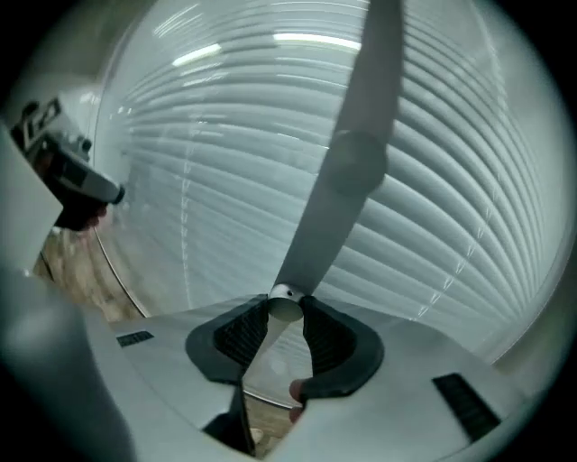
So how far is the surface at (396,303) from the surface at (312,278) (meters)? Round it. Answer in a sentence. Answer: In the real scene, the surface at (396,303) and the surface at (312,278) are separated by 0.10 m, point to point.
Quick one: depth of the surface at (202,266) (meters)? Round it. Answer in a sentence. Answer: The surface at (202,266) sits 0.18 m from the camera.
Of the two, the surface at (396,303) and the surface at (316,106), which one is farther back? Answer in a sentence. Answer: Out of the surface at (396,303) and the surface at (316,106), the one further from the camera is the surface at (396,303).
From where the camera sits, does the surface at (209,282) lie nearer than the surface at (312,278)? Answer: no
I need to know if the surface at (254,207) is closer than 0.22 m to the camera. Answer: yes
